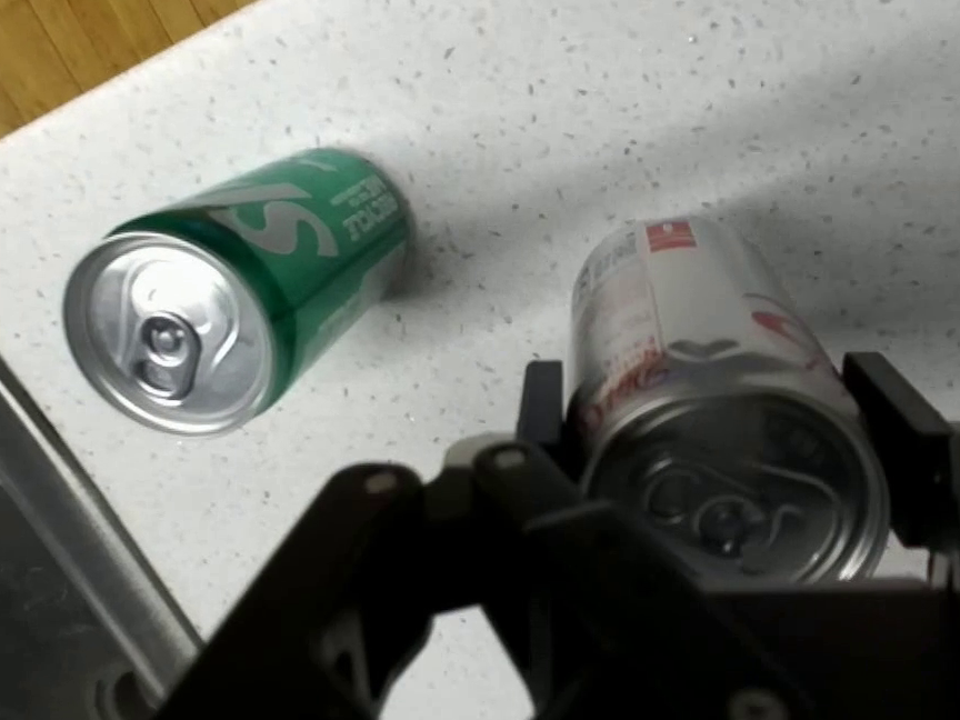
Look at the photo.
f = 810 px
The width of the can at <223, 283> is 50 millimeters.
